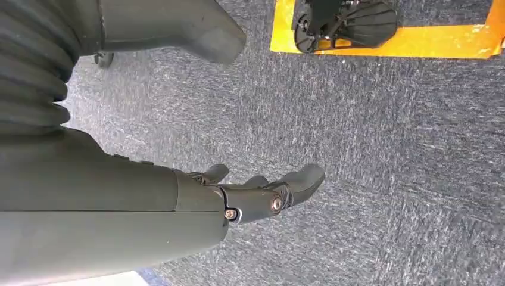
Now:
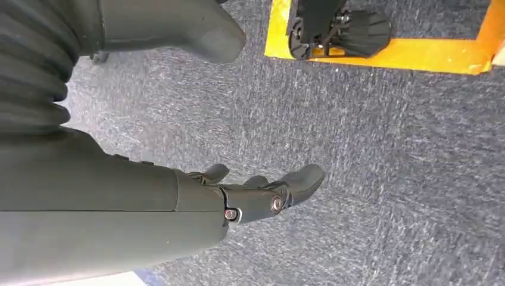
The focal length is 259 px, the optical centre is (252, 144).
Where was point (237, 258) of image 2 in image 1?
[246, 257]
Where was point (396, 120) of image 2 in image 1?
[406, 108]
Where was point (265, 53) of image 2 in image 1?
[270, 49]
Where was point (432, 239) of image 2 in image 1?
[447, 229]
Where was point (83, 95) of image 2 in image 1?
[87, 99]
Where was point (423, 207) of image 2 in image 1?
[436, 195]
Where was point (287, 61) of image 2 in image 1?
[293, 55]
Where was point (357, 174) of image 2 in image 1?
[367, 166]
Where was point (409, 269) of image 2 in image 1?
[423, 260]
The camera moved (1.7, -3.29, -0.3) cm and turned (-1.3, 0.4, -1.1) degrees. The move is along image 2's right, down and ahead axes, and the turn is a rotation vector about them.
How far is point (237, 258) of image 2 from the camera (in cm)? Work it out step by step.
Match in image 1: (246, 257)
Lens distortion: small
Corrected for the turn = (246, 257) rotated by (1.3, -0.4, 1.1) degrees = (242, 250)
Parallax in y = 250 - 258 = -8 px, too small to triangulate
Estimated depth: about 96.4 cm
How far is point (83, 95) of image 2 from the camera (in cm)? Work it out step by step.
Match in image 1: (87, 99)
Lens distortion: small
Corrected for the turn = (87, 99) rotated by (1.3, -0.4, 1.1) degrees = (85, 89)
Parallax in y = 89 - 95 = -6 px, too small to triangulate
Estimated depth: about 168.4 cm
